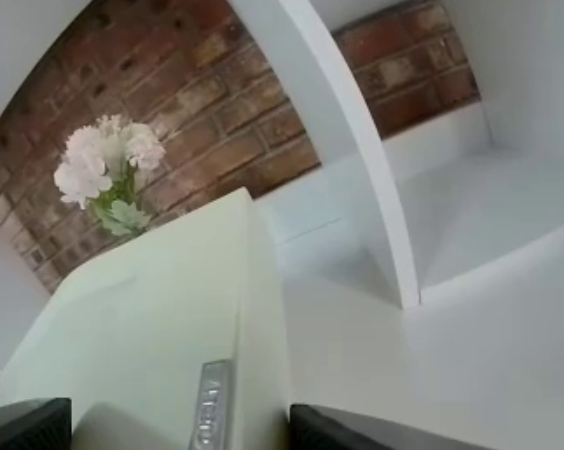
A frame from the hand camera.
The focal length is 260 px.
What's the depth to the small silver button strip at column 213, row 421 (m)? 0.055 meters
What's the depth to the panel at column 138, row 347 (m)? 0.080 meters
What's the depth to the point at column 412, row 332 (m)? 0.201 meters
